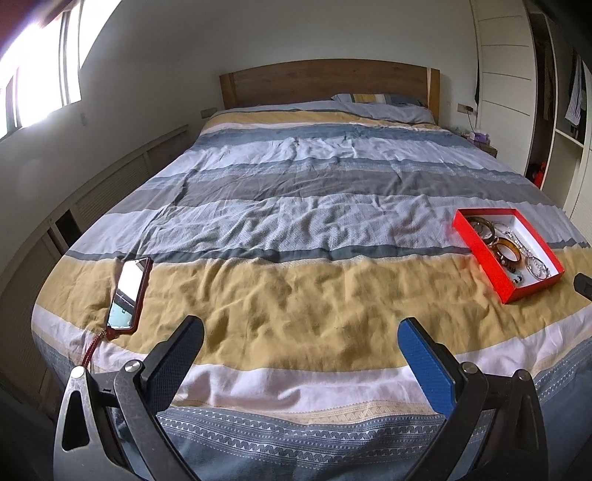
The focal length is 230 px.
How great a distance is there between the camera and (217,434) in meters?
0.138

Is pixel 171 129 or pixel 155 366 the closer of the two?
pixel 155 366

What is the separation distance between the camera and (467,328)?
0.216 metres

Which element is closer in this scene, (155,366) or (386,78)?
(155,366)

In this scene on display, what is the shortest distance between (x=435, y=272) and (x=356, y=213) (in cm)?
19.1

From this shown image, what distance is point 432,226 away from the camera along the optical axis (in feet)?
1.268

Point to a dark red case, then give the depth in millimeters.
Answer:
(128, 292), 321 millimeters

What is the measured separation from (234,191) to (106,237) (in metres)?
0.396

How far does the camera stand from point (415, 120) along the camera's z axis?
4.173 feet

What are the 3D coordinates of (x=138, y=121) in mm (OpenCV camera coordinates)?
(-1190, -959, 1141)

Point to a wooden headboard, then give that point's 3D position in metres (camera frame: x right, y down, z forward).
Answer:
(326, 83), at (0.202, -1.341, 1.447)

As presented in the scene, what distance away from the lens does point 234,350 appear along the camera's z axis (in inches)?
9.54

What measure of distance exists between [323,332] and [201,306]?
17.3 centimetres

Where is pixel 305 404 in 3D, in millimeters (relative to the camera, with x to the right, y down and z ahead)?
(4, 148, 185)

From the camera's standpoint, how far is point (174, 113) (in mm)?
1540

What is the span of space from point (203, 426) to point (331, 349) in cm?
15.2

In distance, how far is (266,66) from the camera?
1.385 metres

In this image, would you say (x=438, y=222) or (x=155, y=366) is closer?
(x=155, y=366)

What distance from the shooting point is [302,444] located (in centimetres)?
13.0
